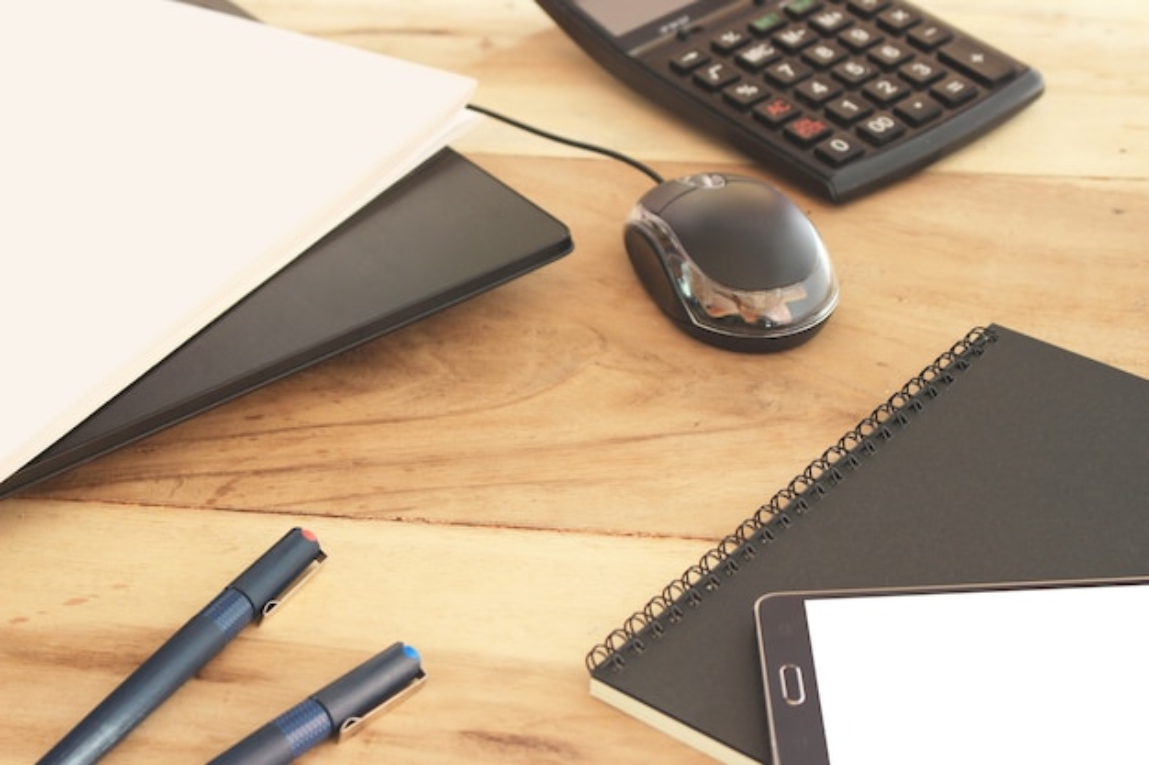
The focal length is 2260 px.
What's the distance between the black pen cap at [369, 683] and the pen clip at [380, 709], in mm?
9 millimeters
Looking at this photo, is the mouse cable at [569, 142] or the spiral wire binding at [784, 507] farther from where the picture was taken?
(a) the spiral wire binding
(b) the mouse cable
b
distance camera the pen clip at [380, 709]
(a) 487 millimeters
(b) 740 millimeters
b
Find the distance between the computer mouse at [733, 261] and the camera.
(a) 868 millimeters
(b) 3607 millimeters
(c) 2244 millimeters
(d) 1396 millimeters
a
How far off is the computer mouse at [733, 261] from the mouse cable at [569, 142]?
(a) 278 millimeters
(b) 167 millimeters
b
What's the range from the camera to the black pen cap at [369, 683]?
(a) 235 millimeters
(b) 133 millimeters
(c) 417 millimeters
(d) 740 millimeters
d
